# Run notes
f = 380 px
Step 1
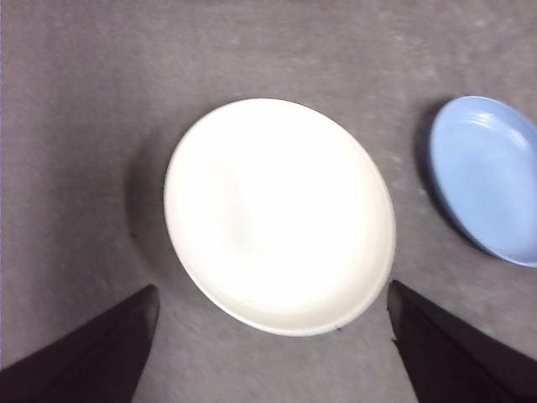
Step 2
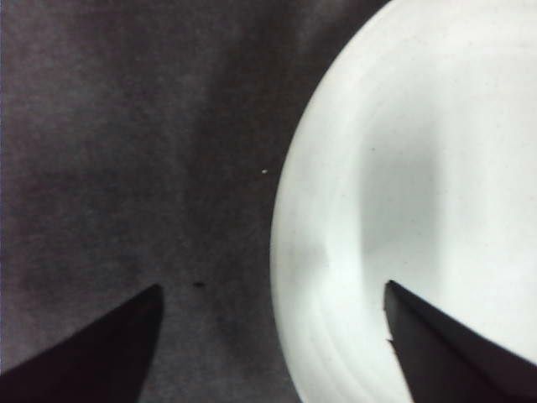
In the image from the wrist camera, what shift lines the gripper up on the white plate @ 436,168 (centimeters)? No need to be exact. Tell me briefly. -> 6 centimetres right and 3 centimetres up.
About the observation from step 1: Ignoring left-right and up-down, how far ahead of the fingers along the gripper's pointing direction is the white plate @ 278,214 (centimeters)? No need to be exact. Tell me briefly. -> The white plate @ 278,214 is 22 centimetres ahead.
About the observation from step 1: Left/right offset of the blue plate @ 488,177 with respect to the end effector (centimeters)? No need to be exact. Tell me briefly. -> Maybe 25 centimetres right.
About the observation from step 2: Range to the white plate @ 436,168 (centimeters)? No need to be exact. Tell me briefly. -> The white plate @ 436,168 sits about 15 centimetres away.
